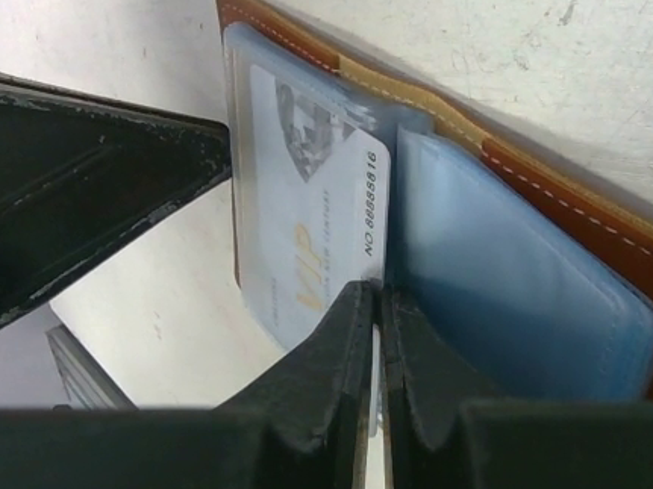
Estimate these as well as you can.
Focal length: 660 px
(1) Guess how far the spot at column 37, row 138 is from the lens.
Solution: I'd say 176 millimetres.
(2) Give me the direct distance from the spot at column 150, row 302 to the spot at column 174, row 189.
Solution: That's roughly 192 millimetres.
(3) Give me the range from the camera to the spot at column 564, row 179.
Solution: Estimated at 107 millimetres.
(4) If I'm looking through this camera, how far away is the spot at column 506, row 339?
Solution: I'd say 117 millimetres.
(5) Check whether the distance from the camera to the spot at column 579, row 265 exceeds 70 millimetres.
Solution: Yes
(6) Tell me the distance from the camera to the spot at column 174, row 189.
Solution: Around 192 millimetres.
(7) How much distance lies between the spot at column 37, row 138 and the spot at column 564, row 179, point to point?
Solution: Straight line: 134 millimetres.
